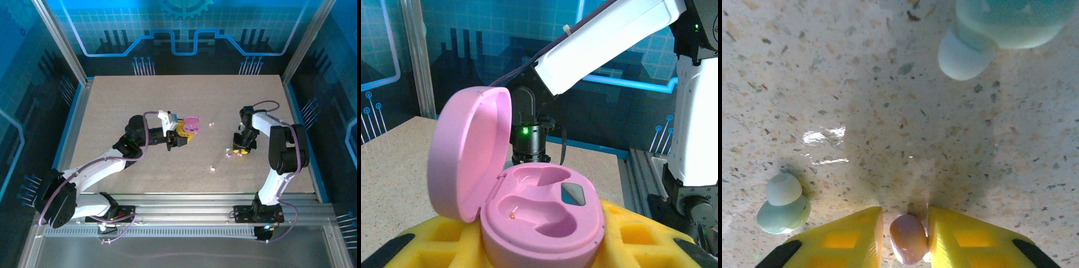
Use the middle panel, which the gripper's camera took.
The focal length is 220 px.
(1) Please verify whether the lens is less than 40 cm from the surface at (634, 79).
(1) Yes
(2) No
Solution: 2
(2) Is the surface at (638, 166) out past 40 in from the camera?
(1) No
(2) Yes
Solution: 1
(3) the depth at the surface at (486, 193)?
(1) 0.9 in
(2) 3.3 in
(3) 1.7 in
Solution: 2
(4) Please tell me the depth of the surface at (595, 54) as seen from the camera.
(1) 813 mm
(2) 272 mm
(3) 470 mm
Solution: 2
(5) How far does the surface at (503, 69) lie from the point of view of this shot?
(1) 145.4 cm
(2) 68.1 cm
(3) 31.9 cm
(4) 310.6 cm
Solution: 2
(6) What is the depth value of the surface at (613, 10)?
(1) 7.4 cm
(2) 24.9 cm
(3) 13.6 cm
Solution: 2
